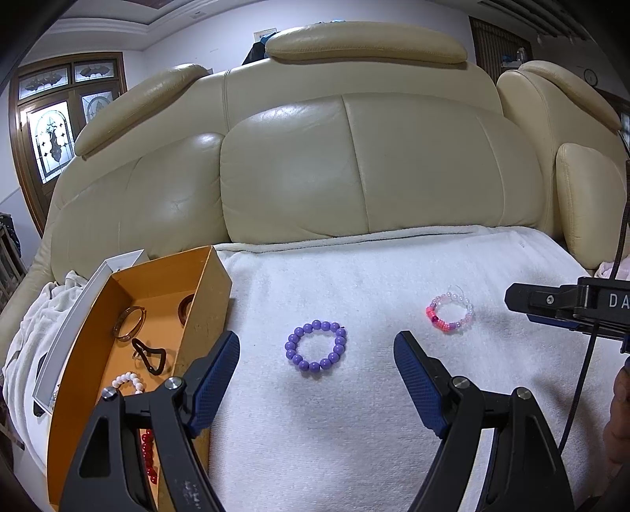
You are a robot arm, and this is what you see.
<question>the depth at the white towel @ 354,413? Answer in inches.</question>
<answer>6 in</answer>
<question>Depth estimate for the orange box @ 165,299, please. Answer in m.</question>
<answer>0.29 m</answer>
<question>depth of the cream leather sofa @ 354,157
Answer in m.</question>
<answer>0.34 m</answer>
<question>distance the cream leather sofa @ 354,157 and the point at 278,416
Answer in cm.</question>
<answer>35 cm</answer>
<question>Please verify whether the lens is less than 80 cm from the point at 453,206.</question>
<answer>yep</answer>
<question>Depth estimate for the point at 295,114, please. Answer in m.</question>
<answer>0.36 m</answer>
